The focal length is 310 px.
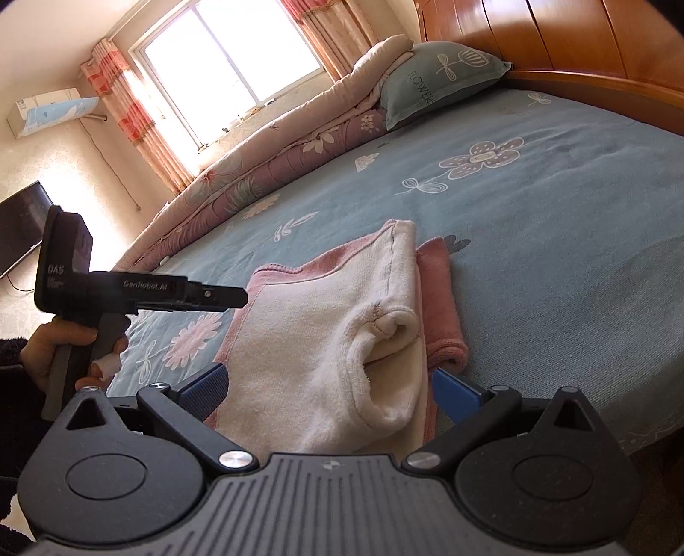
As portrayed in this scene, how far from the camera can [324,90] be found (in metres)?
2.203

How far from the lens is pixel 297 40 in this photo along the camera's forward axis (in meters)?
2.033

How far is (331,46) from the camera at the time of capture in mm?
1898

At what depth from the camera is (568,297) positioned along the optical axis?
19.4 centimetres

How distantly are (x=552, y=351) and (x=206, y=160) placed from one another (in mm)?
3016

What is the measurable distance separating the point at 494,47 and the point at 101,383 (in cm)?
117.2

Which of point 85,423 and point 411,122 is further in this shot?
point 411,122

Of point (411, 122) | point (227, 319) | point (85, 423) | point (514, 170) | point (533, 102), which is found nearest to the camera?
point (85, 423)

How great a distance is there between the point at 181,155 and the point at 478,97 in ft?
8.483

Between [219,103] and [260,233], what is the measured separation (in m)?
2.398

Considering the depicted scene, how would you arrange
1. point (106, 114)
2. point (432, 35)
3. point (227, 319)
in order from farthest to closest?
point (106, 114)
point (432, 35)
point (227, 319)

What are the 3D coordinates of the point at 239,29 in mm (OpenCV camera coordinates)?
(-784, -2270, 1953)

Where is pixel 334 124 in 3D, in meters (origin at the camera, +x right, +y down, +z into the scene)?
(0.013, -0.584, 0.993)

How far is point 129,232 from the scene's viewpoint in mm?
2366

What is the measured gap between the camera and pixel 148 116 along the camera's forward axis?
2.172 metres

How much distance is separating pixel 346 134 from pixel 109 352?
0.975 meters

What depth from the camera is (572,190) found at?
26.8cm

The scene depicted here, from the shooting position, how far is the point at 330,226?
0.550m

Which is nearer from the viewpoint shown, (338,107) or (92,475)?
(92,475)

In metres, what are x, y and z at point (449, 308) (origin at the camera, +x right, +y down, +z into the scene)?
(0.098, 0.012, 0.250)

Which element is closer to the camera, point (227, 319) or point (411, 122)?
point (227, 319)

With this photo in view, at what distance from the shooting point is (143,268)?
4.455 feet

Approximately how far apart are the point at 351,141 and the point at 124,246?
2.221m
